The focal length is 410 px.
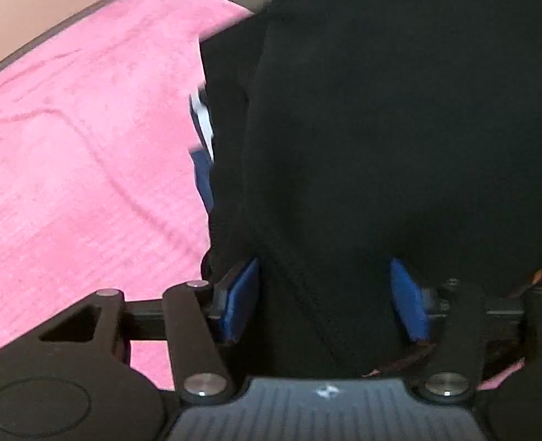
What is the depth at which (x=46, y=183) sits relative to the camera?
69.6 cm

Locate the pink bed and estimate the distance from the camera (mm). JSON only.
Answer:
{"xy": [30, 157], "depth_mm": 763}

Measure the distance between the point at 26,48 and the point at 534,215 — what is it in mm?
1512

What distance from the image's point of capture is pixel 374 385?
65 mm

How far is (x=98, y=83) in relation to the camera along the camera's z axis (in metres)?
0.873

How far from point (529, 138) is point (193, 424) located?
15.8 centimetres

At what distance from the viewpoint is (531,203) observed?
0.137 m

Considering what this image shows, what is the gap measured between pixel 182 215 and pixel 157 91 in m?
0.343

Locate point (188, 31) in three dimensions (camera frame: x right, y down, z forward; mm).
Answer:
(-217, -454, 924)

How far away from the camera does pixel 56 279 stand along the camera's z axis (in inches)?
21.99

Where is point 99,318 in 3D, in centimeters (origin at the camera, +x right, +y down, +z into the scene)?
(-4.2, 2.4, 9.1)

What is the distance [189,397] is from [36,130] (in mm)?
945

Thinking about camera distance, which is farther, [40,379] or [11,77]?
[11,77]

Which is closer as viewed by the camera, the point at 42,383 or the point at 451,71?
the point at 42,383

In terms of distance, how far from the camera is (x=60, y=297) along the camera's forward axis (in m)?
0.536

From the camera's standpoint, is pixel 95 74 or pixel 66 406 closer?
pixel 66 406

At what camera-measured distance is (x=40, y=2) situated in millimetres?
1084

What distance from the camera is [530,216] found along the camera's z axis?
0.445 feet
